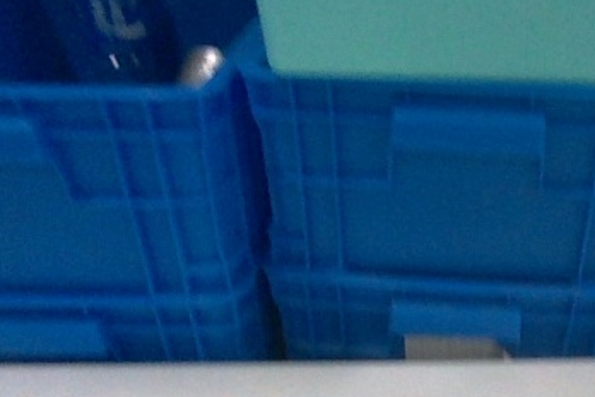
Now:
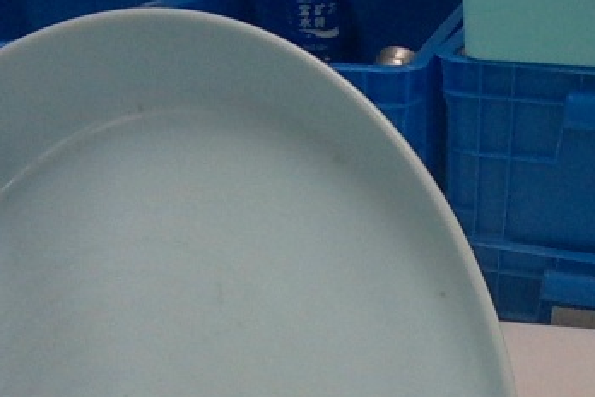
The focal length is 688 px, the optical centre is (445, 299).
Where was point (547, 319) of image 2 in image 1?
[401, 351]
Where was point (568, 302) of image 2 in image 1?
[421, 332]
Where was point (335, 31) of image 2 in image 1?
[140, 27]
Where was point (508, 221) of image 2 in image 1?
[345, 251]
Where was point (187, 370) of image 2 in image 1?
out of view
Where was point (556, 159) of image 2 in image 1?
[390, 182]
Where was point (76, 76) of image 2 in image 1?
out of view
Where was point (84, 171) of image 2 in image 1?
out of view
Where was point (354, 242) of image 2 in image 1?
out of view
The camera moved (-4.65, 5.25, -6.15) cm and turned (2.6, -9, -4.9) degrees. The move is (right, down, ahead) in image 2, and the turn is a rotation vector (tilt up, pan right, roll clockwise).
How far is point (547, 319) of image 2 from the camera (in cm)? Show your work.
In image 1: (401, 351)
Lens distortion: small
Corrected for the turn = (401, 351) rotated by (-2.6, 9, 4.9) degrees = (504, 383)
Disparity in y = 383 - 319 = 64 px
Pixels from centre = 383 - 299 = 84 px
Depth = (focal length * move down - pixels from centre * move ahead) / disparity = (688 * 5.25 - 84 * (-6.15)) / 64 = (3612 - (-516.6)) / 64 = 4128.6 / 64 = 64.5 cm
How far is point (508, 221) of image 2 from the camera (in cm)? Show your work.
In image 1: (345, 251)
Lens distortion: small
Corrected for the turn = (345, 251) rotated by (-2.6, 9, 4.9) degrees = (457, 279)
Disparity in y = 279 - 221 = 58 px
Pixels from centre = 279 - 299 = -20 px
Depth = (focal length * move down - pixels from centre * move ahead) / disparity = (688 * 5.25 - (-20) * (-6.15)) / 58 = (3612 - 123) / 58 = 3489 / 58 = 60.2 cm
